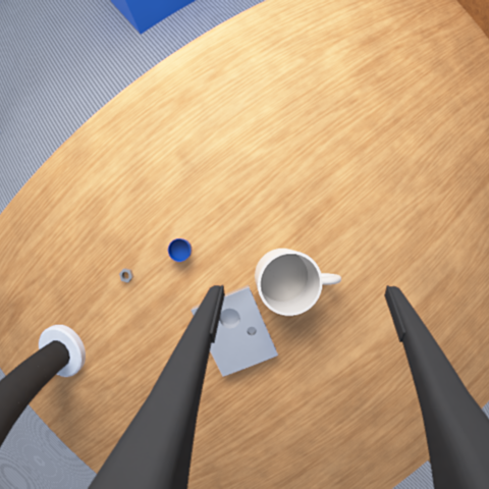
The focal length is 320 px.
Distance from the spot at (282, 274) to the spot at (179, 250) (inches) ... 6
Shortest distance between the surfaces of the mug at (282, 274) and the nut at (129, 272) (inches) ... 7
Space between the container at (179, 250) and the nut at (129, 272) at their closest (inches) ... 3
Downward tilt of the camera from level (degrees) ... 88
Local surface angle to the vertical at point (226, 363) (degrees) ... 90
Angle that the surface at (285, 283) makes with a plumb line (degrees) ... 90
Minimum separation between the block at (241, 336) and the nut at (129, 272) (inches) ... 4
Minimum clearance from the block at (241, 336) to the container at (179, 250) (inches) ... 3
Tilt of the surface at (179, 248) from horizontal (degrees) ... 1
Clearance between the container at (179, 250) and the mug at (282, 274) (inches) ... 4
